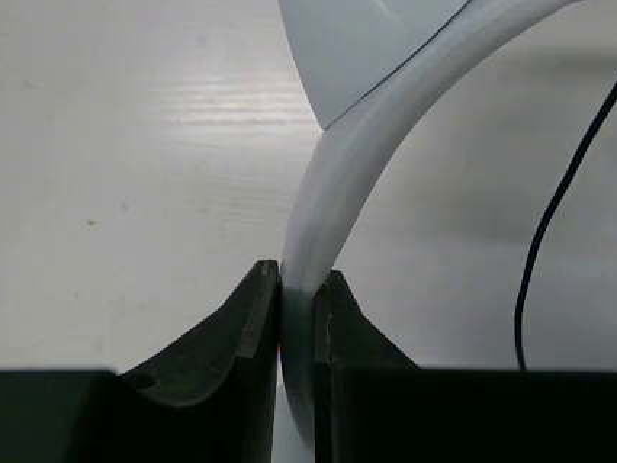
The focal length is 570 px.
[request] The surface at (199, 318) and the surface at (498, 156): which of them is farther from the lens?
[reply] the surface at (199, 318)
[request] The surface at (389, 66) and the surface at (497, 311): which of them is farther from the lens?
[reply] the surface at (497, 311)
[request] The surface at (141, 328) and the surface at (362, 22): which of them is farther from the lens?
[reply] the surface at (141, 328)
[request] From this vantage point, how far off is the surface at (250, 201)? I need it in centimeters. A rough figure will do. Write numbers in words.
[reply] thirty-three centimetres
